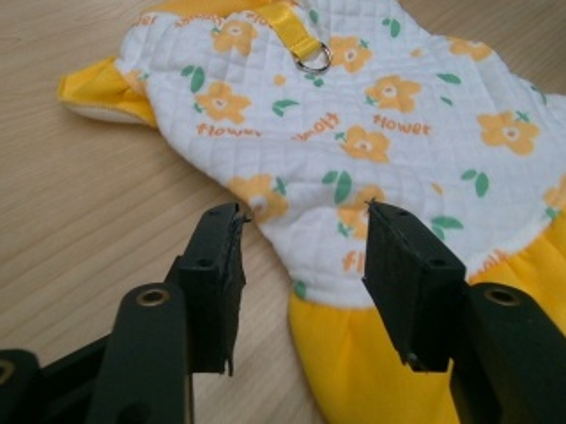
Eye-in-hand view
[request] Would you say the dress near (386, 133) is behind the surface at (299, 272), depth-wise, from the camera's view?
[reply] Yes
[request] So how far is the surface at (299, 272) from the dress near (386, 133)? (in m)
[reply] 0.089m
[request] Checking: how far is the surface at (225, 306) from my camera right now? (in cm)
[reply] 7.6cm
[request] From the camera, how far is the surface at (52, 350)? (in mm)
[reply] 142mm
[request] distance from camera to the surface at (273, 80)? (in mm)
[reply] 217mm
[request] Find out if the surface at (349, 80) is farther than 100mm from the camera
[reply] Yes
